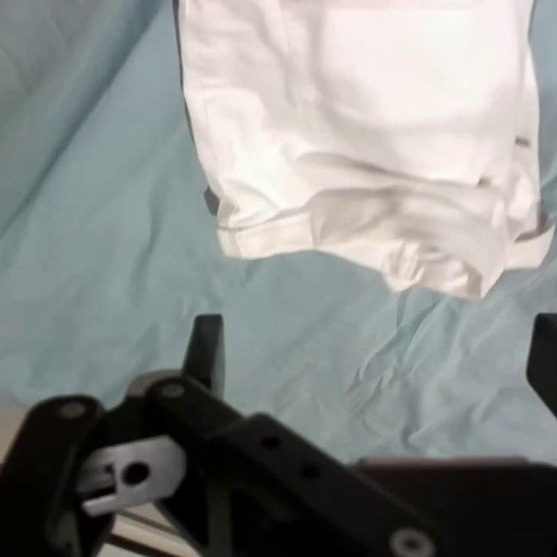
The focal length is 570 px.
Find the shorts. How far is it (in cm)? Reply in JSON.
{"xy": [370, 115], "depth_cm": 37.1}
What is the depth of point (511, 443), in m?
0.793
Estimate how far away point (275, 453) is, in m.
0.089
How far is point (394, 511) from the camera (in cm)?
7.4
